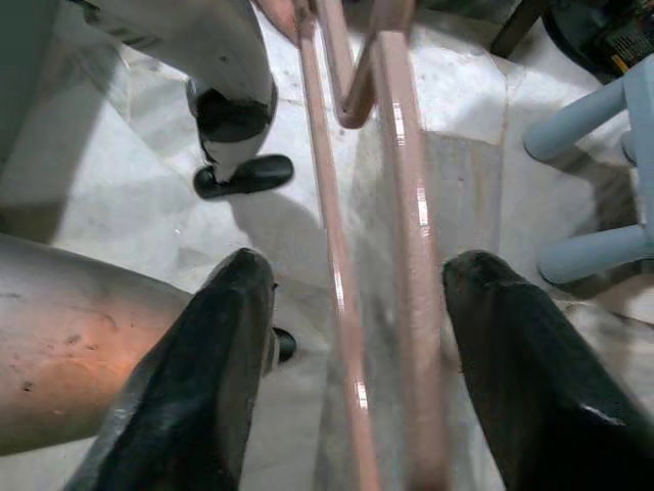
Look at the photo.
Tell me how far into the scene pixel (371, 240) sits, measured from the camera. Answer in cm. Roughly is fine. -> 77 cm
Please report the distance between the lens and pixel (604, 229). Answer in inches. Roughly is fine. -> 33 in
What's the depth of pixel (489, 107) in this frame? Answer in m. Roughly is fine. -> 0.84 m
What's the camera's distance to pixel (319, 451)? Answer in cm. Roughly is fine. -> 70 cm
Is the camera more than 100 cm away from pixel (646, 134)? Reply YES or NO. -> NO
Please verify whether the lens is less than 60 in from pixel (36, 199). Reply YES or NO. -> YES
